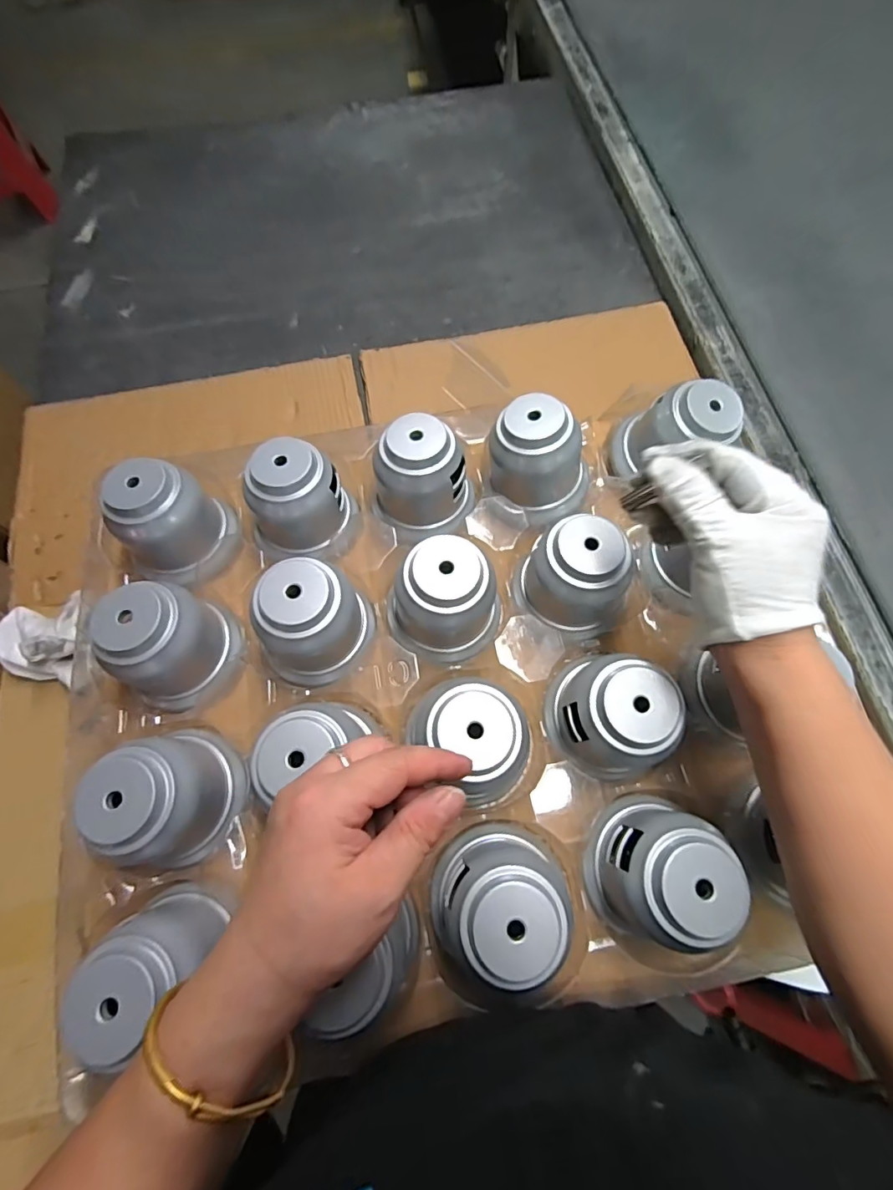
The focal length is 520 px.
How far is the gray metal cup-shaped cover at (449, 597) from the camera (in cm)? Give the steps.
Endpoints: (447, 534), (448, 660)
Real size ~ 9.3 cm
Size in the image = sqrt((448 - 447)**2 + (660 - 534)**2) = 126 px
Distance = focal length * real size / size in the image = 520 * 9.3 / 126 = 38.4 cm
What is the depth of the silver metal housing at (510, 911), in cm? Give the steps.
Endpoints: (503, 823), (503, 996)
Real size ~ 10.7 cm
Size in the image = 996 - 823 = 173 px
Distance = focal length * real size / size in the image = 520 * 10.7 / 173 = 32.2 cm
